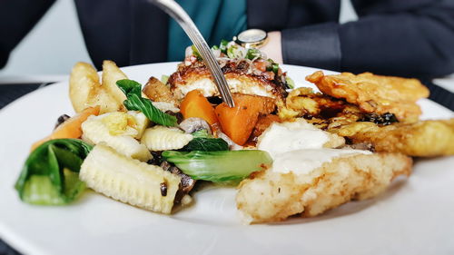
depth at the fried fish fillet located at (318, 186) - 13 inches
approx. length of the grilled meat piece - 3 inches
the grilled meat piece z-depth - 18 inches
